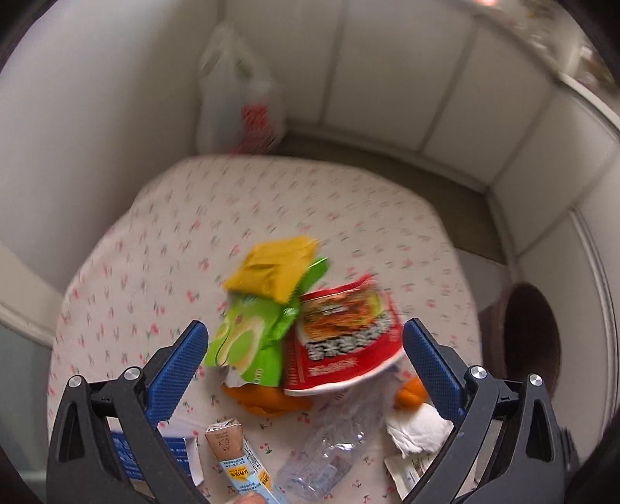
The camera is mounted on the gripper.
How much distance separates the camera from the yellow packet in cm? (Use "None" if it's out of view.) 19.6 cm, roughly.
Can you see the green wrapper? Yes
